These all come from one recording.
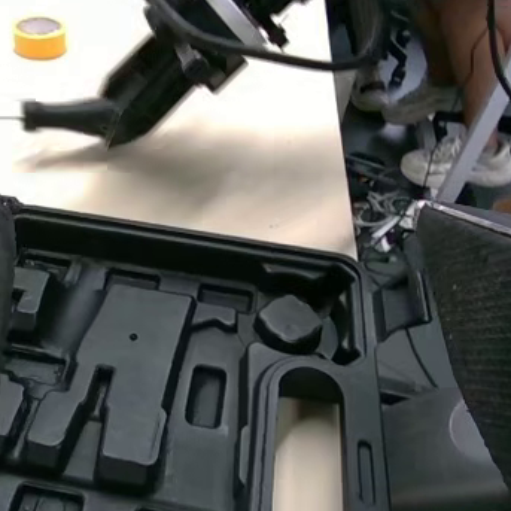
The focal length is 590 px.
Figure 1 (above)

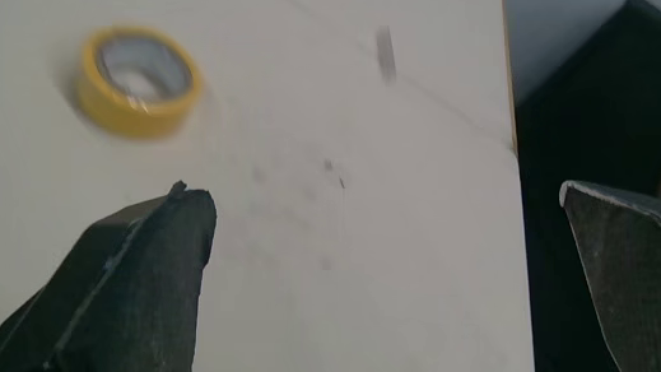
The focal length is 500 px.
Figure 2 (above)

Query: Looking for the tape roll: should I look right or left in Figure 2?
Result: left
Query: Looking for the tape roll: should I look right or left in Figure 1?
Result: left
